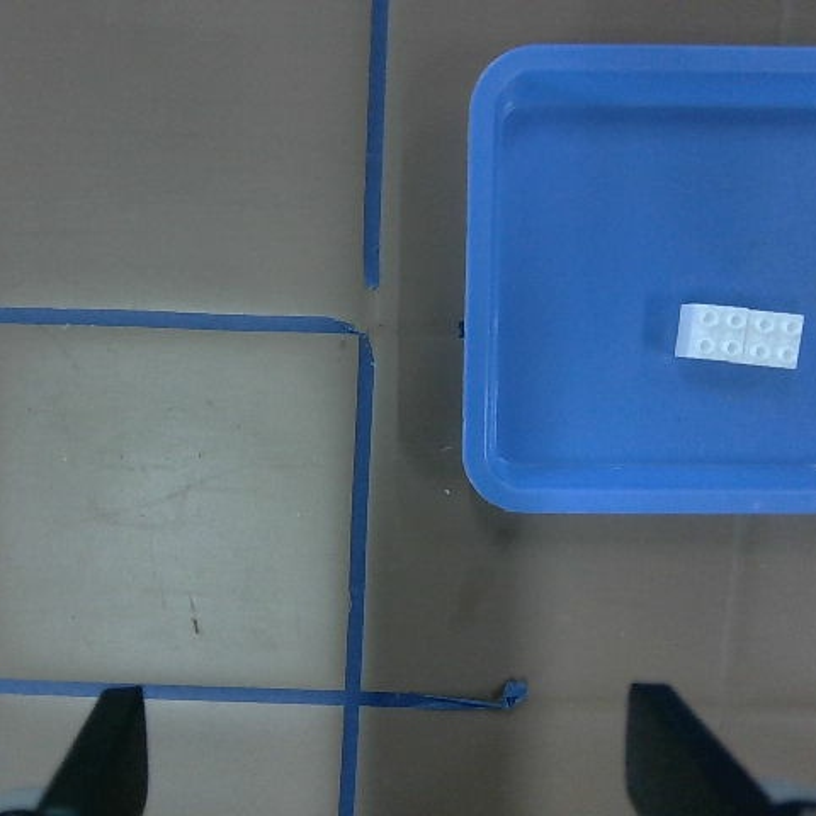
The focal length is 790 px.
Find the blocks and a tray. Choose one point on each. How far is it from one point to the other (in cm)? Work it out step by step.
Blocks: pixel (742, 334), depth ≈ 46.3 cm
Tray: pixel (495, 478), depth ≈ 46.3 cm
Difference in the image plane ≈ 16.8 cm
Depth difference = 46.3 − 46.3 = 0.0 cm
Straight-line distance = √(difference in the image plane² + depth difference²) = √(16.8² + 0.0²) = 16.8 cm
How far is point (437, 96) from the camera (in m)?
0.473
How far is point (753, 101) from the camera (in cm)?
46.5
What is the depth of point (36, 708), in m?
0.517
